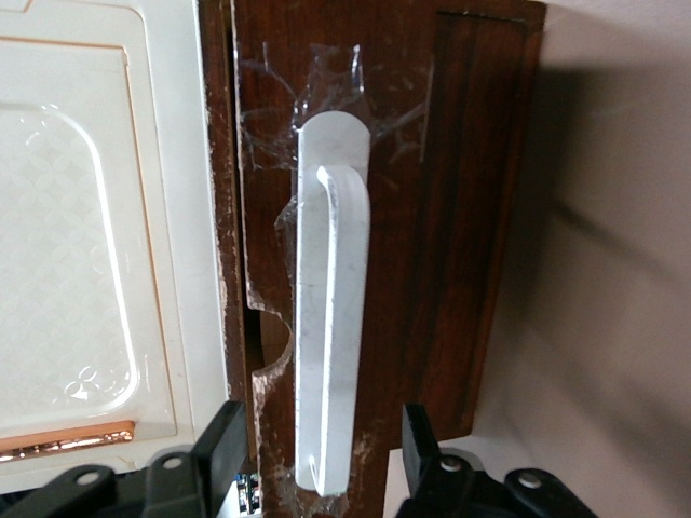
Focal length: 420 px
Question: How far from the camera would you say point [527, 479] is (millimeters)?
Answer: Roughly 102 millimeters.

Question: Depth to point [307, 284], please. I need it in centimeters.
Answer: That's 19.4 centimeters.

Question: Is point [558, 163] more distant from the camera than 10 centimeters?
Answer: yes

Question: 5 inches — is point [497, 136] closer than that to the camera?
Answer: no

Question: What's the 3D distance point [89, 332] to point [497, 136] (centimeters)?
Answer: Best guess: 30.3 centimeters.

